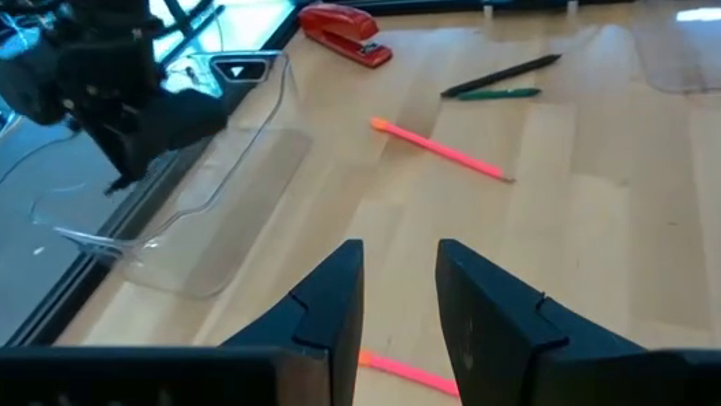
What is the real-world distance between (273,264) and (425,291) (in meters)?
0.148

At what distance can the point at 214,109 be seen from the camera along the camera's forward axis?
345 mm

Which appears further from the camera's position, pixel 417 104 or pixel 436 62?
pixel 436 62

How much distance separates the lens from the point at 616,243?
0.351 metres

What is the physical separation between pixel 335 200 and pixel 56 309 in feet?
0.957

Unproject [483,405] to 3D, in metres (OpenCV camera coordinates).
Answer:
(0.021, 0.035, 0.078)

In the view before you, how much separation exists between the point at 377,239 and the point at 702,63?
0.388 metres

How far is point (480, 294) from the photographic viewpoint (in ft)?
0.253

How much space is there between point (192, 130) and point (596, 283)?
1.065 feet

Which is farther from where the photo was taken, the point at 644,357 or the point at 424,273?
the point at 424,273

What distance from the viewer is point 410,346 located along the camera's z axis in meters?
0.338

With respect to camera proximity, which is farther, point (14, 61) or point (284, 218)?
point (284, 218)

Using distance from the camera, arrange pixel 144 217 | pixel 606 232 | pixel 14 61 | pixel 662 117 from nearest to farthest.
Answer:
1. pixel 14 61
2. pixel 606 232
3. pixel 662 117
4. pixel 144 217

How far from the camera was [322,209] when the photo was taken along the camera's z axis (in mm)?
454

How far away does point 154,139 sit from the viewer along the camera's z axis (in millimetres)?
314

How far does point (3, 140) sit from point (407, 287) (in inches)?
132.18

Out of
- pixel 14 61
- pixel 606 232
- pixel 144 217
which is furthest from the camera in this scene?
pixel 144 217

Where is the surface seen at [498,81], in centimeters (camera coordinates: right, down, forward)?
(16.3, -14.4, 52.1)

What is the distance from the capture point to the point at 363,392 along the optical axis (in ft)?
1.062

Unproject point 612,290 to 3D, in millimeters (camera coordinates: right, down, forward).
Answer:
(186, 64, 329)

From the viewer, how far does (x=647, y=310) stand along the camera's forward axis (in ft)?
1.025

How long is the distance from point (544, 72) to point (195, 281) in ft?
1.464

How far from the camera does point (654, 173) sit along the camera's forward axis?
38.4 centimetres
